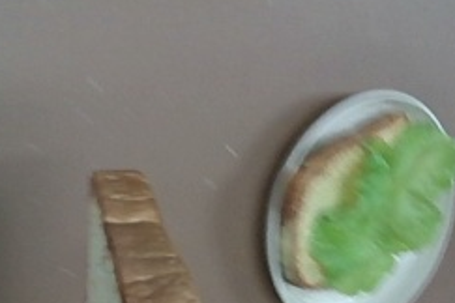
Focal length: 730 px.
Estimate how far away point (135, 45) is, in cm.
45.6
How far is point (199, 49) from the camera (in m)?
0.482
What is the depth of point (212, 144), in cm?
50.6
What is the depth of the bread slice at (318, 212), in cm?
55.6
